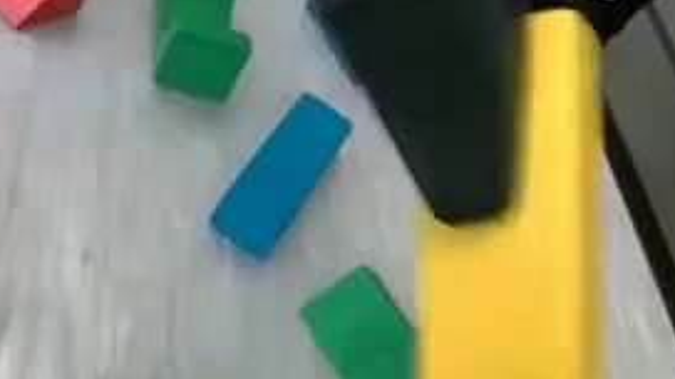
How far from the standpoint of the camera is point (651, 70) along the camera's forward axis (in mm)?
2258

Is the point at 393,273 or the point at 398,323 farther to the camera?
the point at 393,273

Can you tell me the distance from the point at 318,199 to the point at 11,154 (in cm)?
11.5

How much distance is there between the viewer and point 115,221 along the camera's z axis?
275 mm

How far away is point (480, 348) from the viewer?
0.113 m

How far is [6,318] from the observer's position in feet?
0.783

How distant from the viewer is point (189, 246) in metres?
0.283

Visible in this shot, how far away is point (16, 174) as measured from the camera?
26.8 centimetres

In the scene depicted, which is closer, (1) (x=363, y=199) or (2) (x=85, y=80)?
(2) (x=85, y=80)

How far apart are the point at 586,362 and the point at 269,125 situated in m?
0.239

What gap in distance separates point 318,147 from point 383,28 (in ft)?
0.663

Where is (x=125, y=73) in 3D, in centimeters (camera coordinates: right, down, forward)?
(-8.1, -4.3, 31.6)

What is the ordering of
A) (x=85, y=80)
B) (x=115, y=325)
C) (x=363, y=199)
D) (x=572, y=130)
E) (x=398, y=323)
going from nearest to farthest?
1. (x=572, y=130)
2. (x=115, y=325)
3. (x=398, y=323)
4. (x=85, y=80)
5. (x=363, y=199)

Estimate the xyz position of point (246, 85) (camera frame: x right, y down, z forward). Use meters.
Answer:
(-0.037, -0.042, 0.342)

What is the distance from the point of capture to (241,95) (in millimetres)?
338

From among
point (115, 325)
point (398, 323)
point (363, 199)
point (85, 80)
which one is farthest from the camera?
point (363, 199)

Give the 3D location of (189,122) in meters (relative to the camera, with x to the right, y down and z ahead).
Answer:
(-0.057, -0.025, 0.316)

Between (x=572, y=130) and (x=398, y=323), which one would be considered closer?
(x=572, y=130)

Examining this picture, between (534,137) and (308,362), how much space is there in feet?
0.592

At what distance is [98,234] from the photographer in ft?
0.885

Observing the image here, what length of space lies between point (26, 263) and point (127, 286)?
32 millimetres

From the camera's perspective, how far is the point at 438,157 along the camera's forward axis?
0.116 metres

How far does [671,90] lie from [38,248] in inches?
88.94
